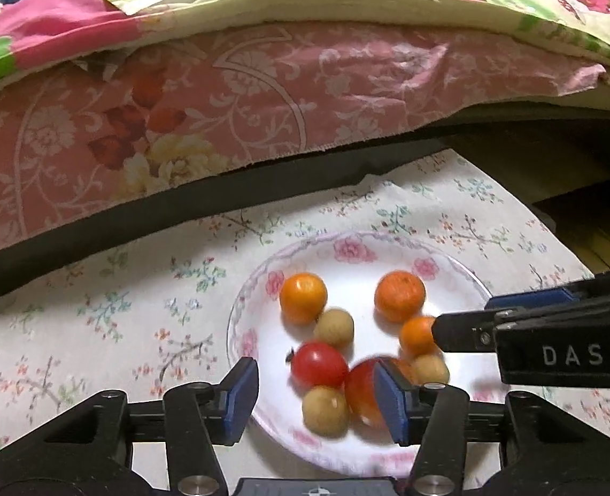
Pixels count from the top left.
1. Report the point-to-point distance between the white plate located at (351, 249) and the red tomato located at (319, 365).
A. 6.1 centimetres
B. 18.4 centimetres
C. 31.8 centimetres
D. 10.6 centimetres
D.
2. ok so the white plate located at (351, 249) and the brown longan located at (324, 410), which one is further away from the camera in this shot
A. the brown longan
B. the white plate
B.
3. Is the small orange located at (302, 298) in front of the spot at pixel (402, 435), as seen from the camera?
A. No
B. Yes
A.
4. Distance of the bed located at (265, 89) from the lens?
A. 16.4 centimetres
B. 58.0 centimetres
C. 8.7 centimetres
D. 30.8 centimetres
D.
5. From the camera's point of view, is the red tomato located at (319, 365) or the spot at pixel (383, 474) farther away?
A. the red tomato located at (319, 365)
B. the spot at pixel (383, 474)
A.
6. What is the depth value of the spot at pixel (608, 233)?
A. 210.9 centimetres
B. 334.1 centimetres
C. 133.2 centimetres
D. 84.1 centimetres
D.
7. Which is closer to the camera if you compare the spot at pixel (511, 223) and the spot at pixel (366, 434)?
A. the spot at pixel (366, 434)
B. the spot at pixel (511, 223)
A.
